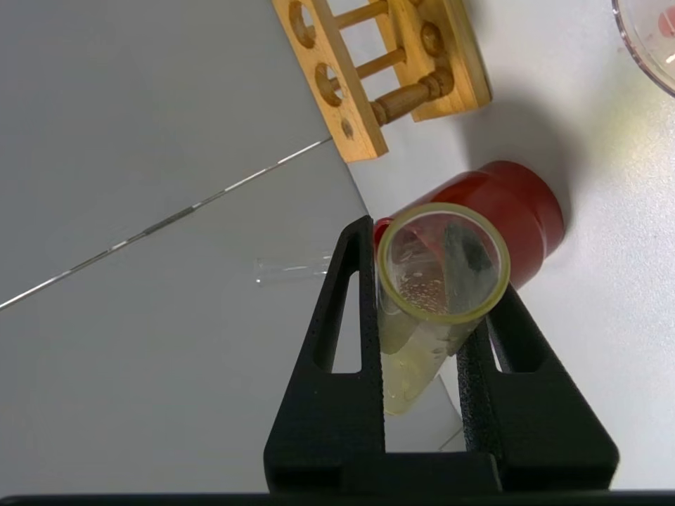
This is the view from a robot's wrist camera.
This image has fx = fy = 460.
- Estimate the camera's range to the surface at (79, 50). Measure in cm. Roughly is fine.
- Roughly 36 centimetres.
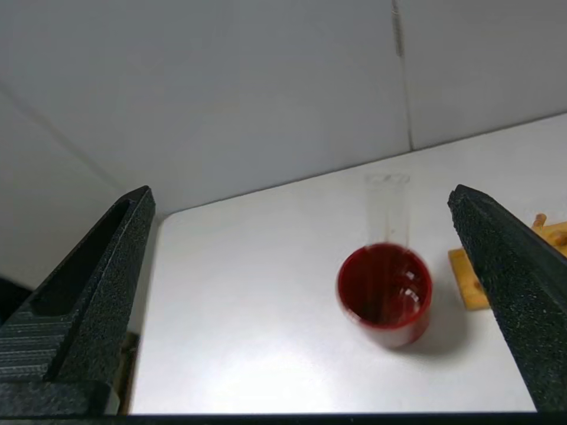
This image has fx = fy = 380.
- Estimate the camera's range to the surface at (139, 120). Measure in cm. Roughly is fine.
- Roughly 46 centimetres.
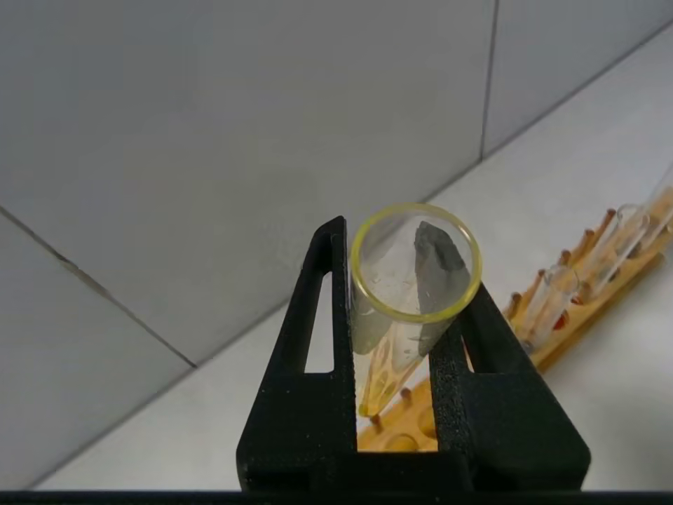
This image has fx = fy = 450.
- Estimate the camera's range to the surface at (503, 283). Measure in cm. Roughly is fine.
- Roughly 45 centimetres.
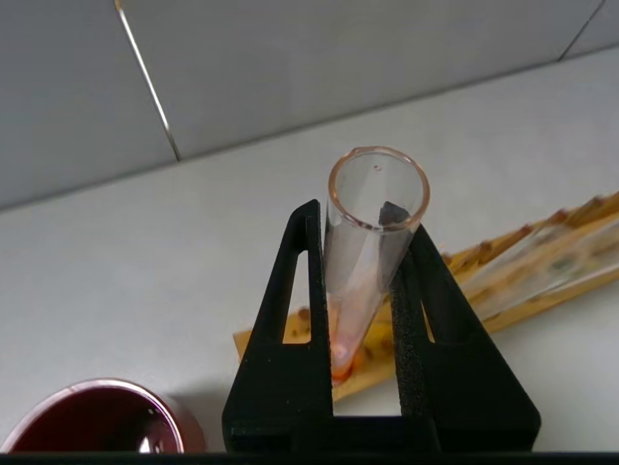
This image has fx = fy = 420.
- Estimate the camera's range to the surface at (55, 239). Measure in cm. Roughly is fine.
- Roughly 33 centimetres.
